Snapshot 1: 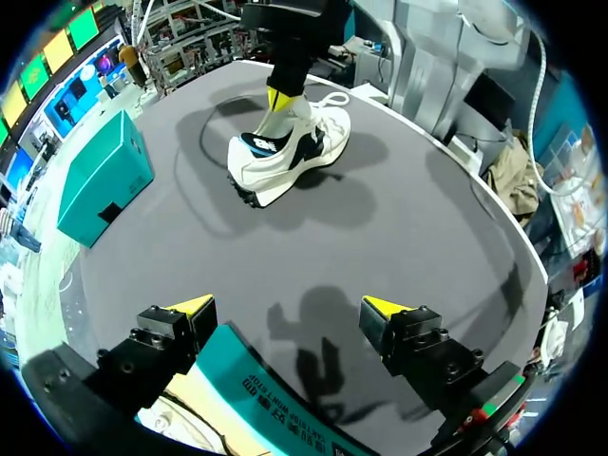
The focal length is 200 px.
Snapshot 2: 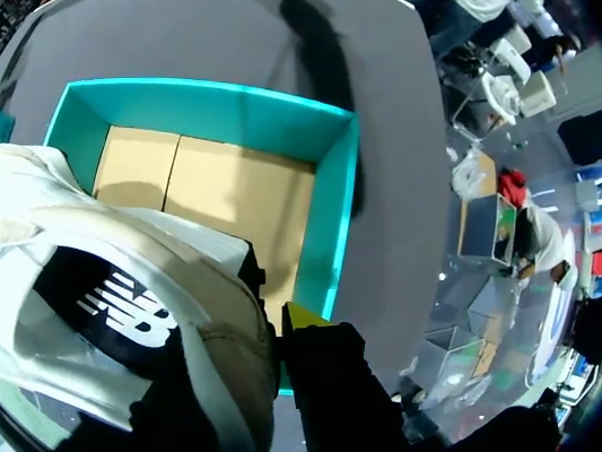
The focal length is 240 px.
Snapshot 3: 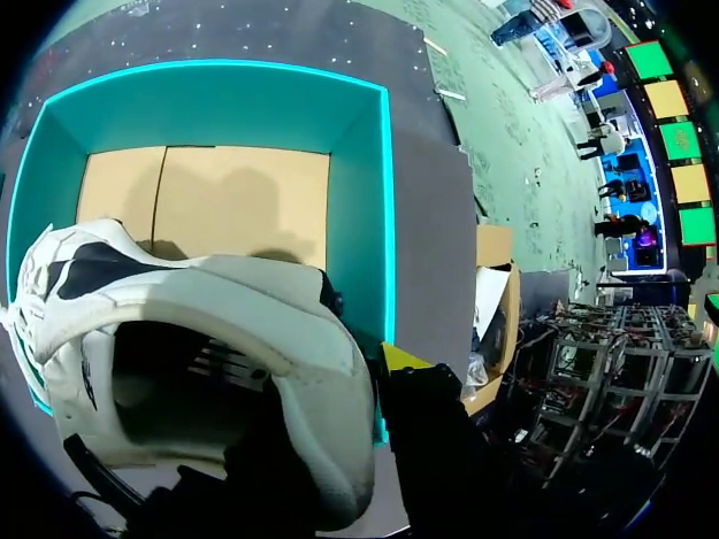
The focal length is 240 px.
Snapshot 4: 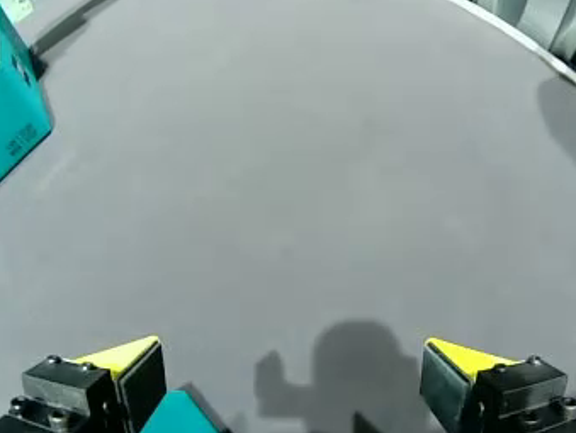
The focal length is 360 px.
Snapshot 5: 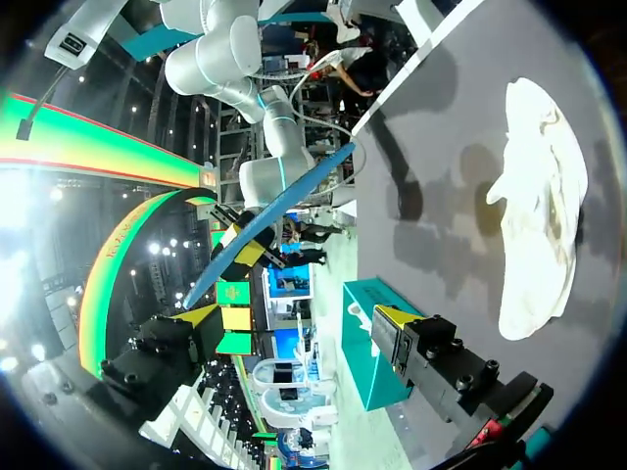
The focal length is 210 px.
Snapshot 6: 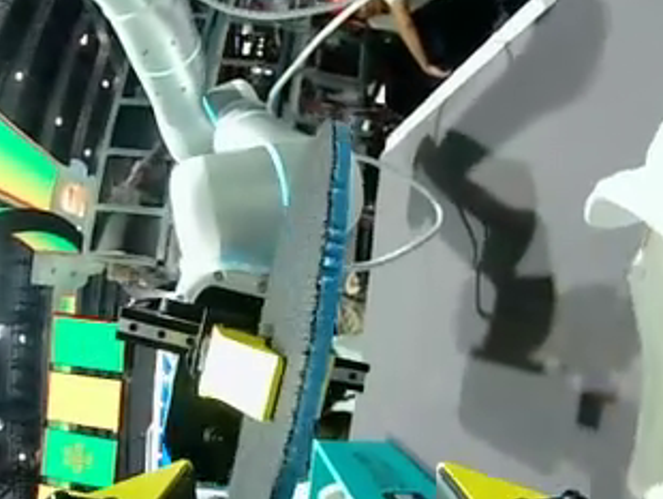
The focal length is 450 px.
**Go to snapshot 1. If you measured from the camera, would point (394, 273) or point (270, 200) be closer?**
point (394, 273)

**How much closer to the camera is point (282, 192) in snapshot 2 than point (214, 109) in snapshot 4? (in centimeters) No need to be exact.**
5 cm

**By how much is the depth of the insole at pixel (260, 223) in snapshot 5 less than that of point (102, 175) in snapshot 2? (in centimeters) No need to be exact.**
11 cm

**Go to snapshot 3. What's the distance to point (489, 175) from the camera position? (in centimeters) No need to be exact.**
around 155 cm

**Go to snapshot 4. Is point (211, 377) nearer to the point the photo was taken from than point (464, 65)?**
yes

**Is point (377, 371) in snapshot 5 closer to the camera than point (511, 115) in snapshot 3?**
yes

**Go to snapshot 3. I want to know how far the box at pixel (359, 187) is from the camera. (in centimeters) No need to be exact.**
around 20 cm

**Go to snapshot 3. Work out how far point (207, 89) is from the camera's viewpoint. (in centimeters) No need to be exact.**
around 13 cm

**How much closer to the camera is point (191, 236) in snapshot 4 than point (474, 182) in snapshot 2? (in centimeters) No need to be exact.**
103 cm

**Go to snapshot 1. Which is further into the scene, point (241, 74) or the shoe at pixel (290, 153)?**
point (241, 74)

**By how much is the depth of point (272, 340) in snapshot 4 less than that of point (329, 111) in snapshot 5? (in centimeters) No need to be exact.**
210 cm

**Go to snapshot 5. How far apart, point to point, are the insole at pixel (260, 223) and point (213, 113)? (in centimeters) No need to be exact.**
around 787 cm

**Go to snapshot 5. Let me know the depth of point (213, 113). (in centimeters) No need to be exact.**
around 589 cm

